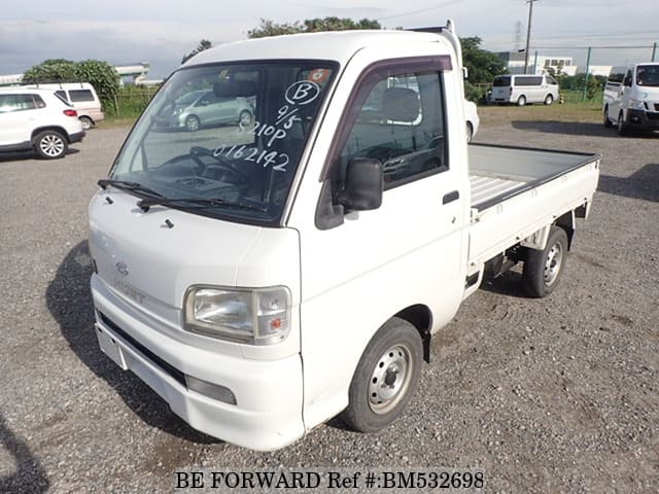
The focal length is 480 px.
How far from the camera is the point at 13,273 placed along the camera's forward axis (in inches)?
211

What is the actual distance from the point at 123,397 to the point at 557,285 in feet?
13.0

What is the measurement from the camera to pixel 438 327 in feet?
10.0

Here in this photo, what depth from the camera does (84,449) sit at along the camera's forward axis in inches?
110

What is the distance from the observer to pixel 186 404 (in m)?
2.26

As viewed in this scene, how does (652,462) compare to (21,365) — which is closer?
(652,462)

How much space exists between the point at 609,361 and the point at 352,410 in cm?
215

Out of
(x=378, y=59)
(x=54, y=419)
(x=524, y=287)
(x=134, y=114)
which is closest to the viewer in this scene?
(x=378, y=59)

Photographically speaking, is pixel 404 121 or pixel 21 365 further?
pixel 21 365

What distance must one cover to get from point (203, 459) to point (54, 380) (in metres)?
1.48

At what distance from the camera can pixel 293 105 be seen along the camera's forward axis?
236cm

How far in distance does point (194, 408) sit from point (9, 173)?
11.7m

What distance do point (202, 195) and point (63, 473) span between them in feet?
5.64

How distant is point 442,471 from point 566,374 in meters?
1.37

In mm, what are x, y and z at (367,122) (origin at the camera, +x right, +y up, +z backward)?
(186, 615, -2393)

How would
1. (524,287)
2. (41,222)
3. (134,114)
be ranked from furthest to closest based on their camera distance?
1. (134,114)
2. (41,222)
3. (524,287)

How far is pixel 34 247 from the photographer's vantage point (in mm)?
6172

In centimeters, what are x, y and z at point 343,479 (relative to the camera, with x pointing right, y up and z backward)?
(7, -125, -259)

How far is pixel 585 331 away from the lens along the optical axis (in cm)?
396

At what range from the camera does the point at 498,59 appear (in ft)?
135

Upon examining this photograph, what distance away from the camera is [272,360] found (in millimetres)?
2057

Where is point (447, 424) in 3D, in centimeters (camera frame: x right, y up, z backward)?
(72, -108, -294)

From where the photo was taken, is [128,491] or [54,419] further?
[54,419]
